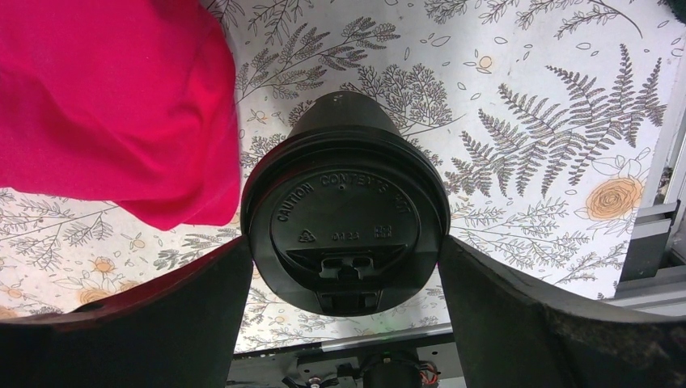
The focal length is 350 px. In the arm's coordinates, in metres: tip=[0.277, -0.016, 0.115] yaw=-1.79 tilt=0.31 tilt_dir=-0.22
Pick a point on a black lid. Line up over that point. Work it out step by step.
Black lid: at (344, 217)
Going straight down, the gripper lands at: (344, 240)
Offset right in the image ≈ 0.000 m
Offset up in the image ≈ 0.016 m
Image right, in the arm's axes = (cos(yaw), sin(yaw)) = (cos(-1.79), sin(-1.79)) = (-0.217, -0.976)
Image up, in the arm's axes = (-sin(yaw), cos(yaw)) = (0.976, -0.217)
Move = offset right · image right + offset up · image up = 0.000 · (-0.217, -0.976) + 0.016 · (0.976, -0.217) = (0.016, -0.003) m
New position = tip + move = (0.277, -0.016) + (0.016, -0.003) = (0.293, -0.019) m
Distance to move = √(0.016² + (-0.003)²) = 0.016 m
Lined up before moving (within 0.02 m)? 0.016 < 0.02, so yes
